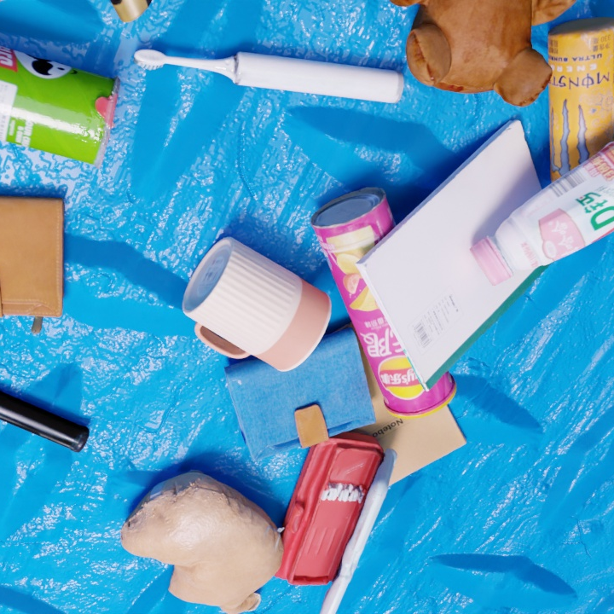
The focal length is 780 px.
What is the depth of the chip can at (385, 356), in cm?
71.4
